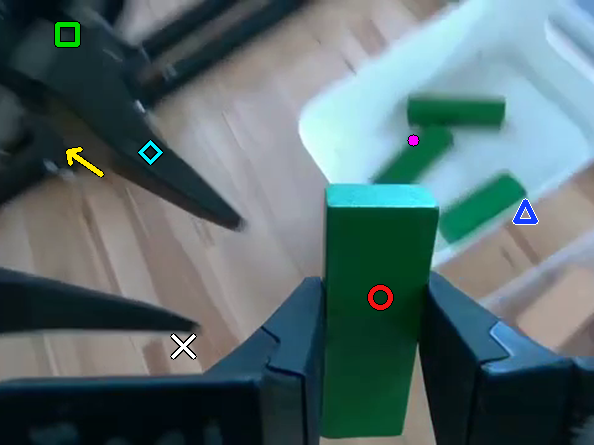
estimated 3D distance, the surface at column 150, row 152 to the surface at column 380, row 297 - 3.6 inches
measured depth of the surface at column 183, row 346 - 13.6 inches
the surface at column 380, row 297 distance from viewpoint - 3.6 inches
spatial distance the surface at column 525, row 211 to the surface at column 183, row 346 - 11.7 inches
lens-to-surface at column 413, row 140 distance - 12.7 inches
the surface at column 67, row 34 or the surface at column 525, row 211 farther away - The surface at column 525, row 211
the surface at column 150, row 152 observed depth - 5.4 inches
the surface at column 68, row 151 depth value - 16.9 inches
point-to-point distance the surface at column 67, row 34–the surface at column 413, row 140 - 10.1 inches
